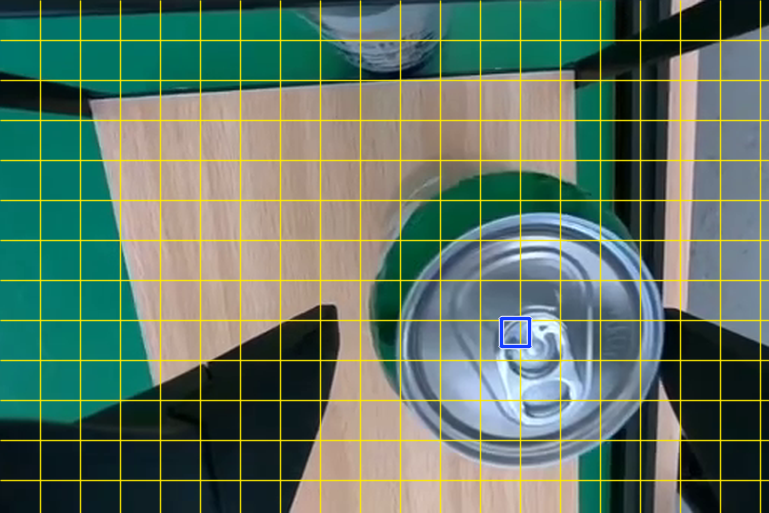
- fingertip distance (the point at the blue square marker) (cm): 2.3
